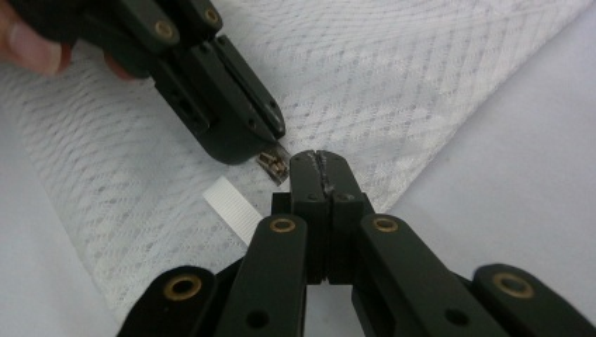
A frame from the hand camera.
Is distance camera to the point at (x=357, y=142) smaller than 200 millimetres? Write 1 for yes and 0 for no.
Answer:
1
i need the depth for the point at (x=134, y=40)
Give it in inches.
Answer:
Looks like 3.4 inches.
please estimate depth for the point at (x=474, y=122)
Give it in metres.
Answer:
0.118 metres from the camera.
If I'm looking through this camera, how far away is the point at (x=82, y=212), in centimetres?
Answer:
12.1 centimetres or so.
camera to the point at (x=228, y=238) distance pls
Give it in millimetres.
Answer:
103 millimetres.
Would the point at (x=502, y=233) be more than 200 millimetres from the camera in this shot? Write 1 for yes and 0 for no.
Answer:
0
